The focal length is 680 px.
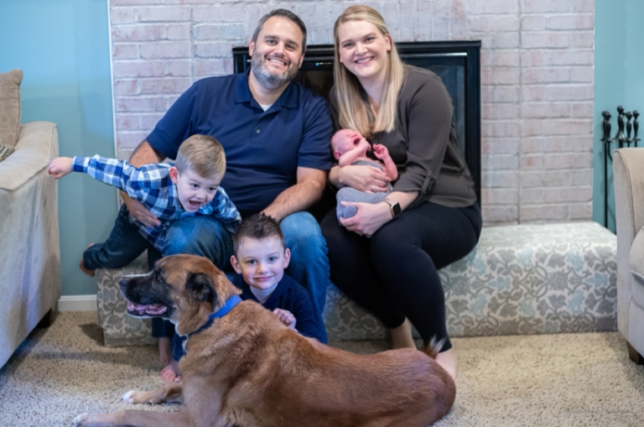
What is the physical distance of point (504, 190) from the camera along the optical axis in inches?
121

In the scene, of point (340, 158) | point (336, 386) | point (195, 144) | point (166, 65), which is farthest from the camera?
point (166, 65)

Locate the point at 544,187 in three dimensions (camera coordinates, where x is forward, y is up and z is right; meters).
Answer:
(3.08, 0.12, 1.02)

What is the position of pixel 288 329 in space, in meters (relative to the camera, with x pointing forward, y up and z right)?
(1.80, -0.31, -0.09)

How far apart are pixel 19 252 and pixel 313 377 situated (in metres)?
1.17

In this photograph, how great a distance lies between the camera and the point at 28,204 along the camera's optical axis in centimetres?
229

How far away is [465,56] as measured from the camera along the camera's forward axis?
2900 mm

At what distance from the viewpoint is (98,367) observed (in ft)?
7.71

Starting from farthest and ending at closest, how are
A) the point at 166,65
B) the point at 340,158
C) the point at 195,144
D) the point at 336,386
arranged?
1. the point at 166,65
2. the point at 340,158
3. the point at 195,144
4. the point at 336,386

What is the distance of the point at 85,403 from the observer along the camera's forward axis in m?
2.04

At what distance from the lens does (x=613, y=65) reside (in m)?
3.04

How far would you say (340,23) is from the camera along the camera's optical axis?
95.9 inches

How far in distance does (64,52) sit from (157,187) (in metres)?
1.07

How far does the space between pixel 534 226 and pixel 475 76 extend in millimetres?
698

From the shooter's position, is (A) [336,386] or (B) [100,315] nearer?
(A) [336,386]

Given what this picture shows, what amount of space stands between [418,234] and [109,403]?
110cm

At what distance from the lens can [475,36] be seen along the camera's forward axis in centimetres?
295

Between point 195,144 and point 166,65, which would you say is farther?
point 166,65

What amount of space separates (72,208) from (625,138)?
249 cm

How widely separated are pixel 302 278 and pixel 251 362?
1.74ft

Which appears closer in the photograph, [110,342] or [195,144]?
[195,144]

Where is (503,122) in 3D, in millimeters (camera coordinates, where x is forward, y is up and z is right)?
(3023, 406, 813)

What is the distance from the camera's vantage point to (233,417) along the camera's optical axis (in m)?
1.75
